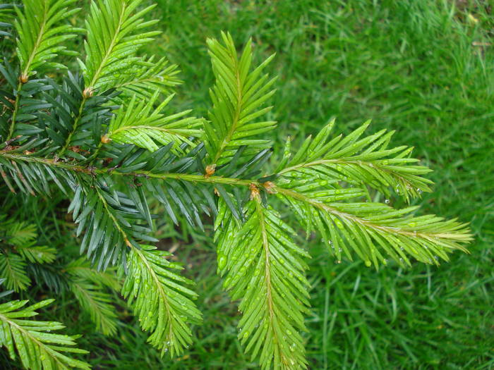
<question>How far into the scene is the evergreen sprig @ (236,102), counting from the camera? Measure in mm. Tell me briefly.</question>
<answer>The evergreen sprig @ (236,102) is at a depth of 306 millimeters.</answer>
<question>Give me the longest visible dimension of the evergreen sprig @ (236,102). Measure in mm. Tell me briefly.</question>
<answer>The longest side of the evergreen sprig @ (236,102) is approximately 68 millimeters.</answer>
